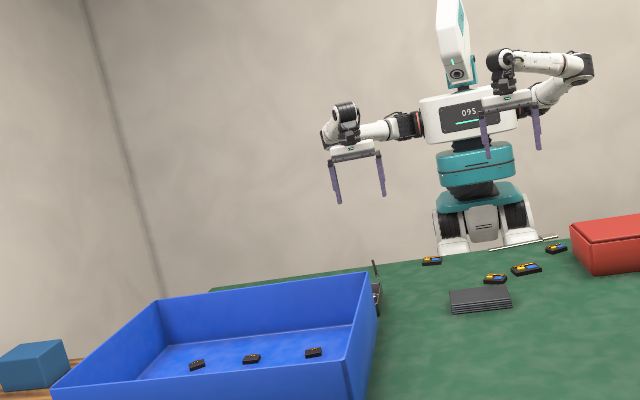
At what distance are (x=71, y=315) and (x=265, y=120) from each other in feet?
4.930

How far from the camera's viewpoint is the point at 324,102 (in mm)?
3115

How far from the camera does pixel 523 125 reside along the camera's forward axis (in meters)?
2.945

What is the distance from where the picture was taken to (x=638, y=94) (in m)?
2.809

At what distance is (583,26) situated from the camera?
2.786 metres

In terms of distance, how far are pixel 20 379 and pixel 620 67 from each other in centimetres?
306.3

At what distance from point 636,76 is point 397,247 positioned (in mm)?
1576

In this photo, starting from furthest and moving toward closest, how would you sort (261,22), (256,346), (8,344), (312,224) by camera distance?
1. (312,224)
2. (261,22)
3. (8,344)
4. (256,346)

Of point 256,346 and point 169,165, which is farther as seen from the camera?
point 169,165

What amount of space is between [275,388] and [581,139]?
262.3 cm

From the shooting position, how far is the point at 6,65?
8.398 ft

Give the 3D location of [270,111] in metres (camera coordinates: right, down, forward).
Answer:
(-0.296, -0.530, 3.184)

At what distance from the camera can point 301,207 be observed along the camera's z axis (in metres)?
3.281

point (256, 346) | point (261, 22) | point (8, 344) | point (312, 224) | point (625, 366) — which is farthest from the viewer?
point (312, 224)

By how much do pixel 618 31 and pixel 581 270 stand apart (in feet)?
6.673

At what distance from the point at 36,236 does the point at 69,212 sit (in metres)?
0.281

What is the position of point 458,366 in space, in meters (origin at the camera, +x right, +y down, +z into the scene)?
(0.254, 0.305, 0.976)

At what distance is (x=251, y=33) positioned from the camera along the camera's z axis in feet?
10.181

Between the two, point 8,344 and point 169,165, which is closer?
point 8,344

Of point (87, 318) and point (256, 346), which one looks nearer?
point (256, 346)

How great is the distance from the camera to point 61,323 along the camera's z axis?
263.1cm

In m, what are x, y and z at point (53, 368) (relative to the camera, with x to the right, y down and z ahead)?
(-0.908, 0.574, 1.813)

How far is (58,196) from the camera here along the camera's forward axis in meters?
2.760
